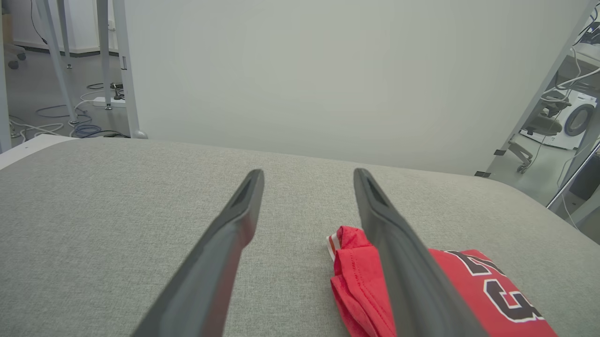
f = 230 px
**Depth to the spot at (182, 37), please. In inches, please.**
About 22 in.

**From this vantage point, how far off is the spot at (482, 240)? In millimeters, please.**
The spot at (482, 240) sits about 342 mm away.

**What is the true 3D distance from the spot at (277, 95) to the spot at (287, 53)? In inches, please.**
Straight line: 4 in.

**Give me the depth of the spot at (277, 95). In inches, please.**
The camera is 26 in from the spot at (277, 95).

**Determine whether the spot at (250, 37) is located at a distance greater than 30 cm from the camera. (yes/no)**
yes

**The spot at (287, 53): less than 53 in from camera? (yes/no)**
yes

